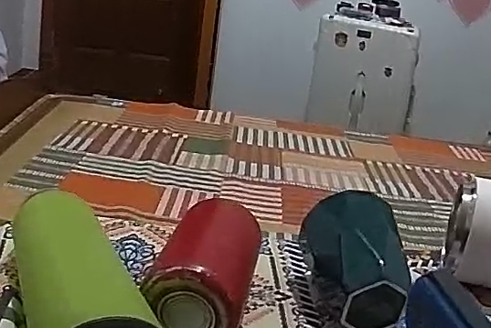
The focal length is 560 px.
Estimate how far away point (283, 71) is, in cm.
229.1
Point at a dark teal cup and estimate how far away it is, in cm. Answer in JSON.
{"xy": [356, 271], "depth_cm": 32.1}
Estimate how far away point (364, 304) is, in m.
0.312
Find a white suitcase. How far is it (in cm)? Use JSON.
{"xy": [366, 68], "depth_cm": 185.9}
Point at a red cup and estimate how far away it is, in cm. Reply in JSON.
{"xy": [205, 271], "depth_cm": 29.4}
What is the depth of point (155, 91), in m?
2.976
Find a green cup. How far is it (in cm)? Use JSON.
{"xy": [80, 311], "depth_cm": 23.7}
